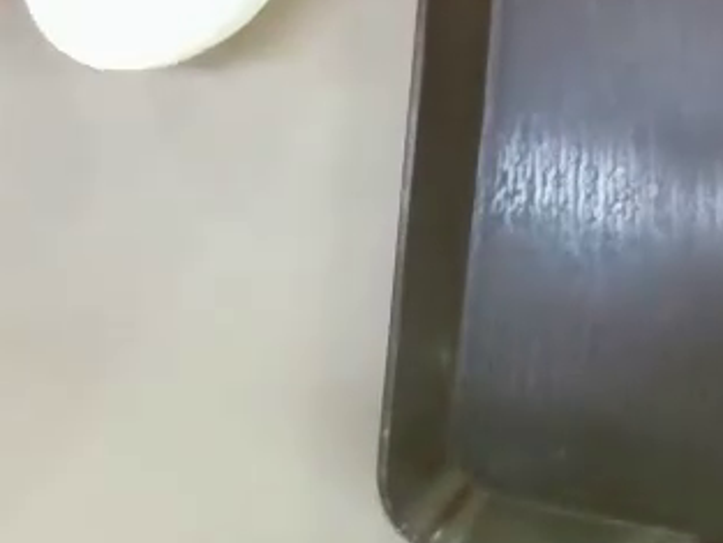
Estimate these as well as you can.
| the surface at column 162, row 456 ↔ the surface at column 213, row 75 distance | 6 inches |
| the surface at column 472, row 206 z distance from camera | 12 inches |
| measured distance the surface at column 197, row 530 to the surface at column 333, row 1 | 9 inches |
